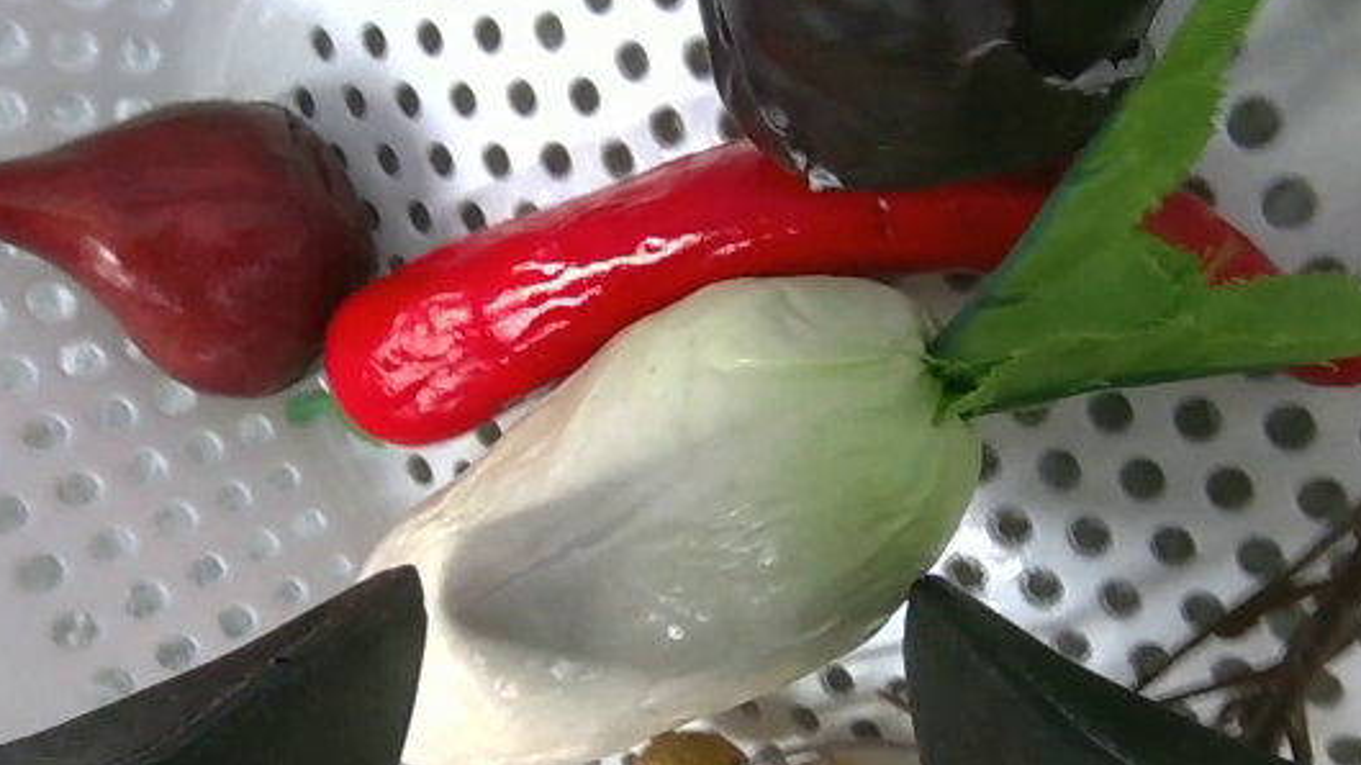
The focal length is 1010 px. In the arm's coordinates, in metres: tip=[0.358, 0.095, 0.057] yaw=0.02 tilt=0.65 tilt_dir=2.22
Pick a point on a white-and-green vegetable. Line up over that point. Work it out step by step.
White-and-green vegetable: at (733, 494)
Going straight down, the gripper lands at: (655, 599)
Gap right in the picture ~ 0.016 m
Gap up in the picture ~ 0.024 m
Picture right, in the arm's axes = (cos(yaw), sin(yaw)) = (cos(0.02), sin(0.02)) = (1.000, 0.020)
Picture up, in the arm's axes = (-sin(yaw), cos(yaw)) = (-0.020, 1.000)
Move = gap right * picture right + gap up * picture up = 0.016 * (1.000, 0.020) + 0.024 * (-0.020, 1.000) = (0.016, 0.024) m
Target = tip + move = (0.358, 0.095) + (0.016, 0.024) = (0.374, 0.119) m
Distance to move = sqrt(0.016**2 + 0.024**2) = 0.029 m
Lined up to begin with (within 0.02 m)? 0.029 >= 0.02, so no
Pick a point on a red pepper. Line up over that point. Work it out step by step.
Red pepper: at (504, 311)
Going straight down, the gripper lands at: (655, 599)
Gap right in the picture ~ -0.032 m
Gap up in the picture ~ 0.039 m
Picture right, in the arm's axes = (cos(yaw), sin(yaw)) = (cos(0.02), sin(0.02)) = (1.000, 0.020)
Picture up, in the arm's axes = (-sin(yaw), cos(yaw)) = (-0.020, 1.000)
Move = gap right * picture right + gap up * picture up = -0.032 * (1.000, 0.020) + 0.039 * (-0.020, 1.000) = (-0.033, 0.038) m
Target = tip + move = (0.358, 0.095) + (-0.033, 0.038) = (0.325, 0.133) m
Distance to move = sqrt((-0.033)**2 + 0.038**2) = 0.050 m
Lined up to begin with (within 0.02 m)? 0.050 >= 0.02, so no
